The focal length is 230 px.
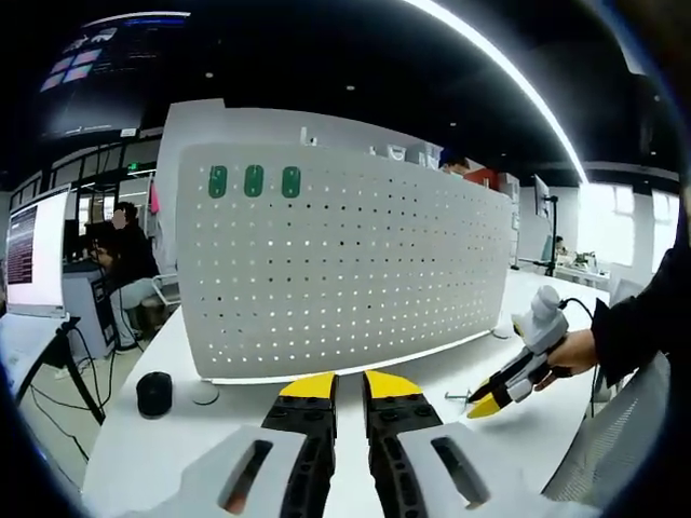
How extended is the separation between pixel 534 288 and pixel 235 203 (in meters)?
1.43

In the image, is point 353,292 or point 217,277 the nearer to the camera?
point 217,277

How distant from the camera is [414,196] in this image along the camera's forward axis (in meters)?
0.36

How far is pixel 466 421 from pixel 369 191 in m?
0.38

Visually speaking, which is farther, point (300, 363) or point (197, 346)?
point (300, 363)

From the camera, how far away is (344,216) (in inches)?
12.88

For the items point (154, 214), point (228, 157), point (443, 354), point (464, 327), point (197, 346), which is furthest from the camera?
point (154, 214)

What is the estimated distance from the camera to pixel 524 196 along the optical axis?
399.3 cm

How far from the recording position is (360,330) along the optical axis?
0.37 meters

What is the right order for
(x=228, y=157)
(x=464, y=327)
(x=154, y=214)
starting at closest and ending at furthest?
(x=228, y=157) < (x=464, y=327) < (x=154, y=214)

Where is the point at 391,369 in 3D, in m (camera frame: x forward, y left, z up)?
(0.393, -0.082, -0.195)

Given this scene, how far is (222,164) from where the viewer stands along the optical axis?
0.831 feet

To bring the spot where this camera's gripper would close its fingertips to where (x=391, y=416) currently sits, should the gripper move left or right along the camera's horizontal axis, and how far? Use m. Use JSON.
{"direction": "right", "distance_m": 0.017}

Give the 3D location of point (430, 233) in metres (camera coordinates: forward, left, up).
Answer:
(0.387, -0.148, 0.057)

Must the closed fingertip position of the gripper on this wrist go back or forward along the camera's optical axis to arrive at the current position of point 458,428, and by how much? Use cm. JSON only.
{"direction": "back", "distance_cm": 7.7}

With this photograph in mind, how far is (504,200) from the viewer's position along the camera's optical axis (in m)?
0.46

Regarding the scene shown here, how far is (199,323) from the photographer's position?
10.95 inches

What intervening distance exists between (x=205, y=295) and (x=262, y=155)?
20.9 centimetres

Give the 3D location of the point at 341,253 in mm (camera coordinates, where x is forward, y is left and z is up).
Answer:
(336, 8, 19)

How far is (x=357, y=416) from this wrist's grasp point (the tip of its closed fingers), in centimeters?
22.2

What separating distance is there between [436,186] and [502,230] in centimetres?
25.2

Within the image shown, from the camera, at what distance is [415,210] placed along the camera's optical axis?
368mm

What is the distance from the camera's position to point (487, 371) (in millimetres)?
356

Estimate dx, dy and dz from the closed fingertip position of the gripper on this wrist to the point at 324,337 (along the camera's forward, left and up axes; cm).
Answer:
(22.7, 3.4, -6.3)

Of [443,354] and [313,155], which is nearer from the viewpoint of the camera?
[313,155]

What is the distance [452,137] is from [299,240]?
371.6 cm

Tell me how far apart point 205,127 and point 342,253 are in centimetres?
284.7
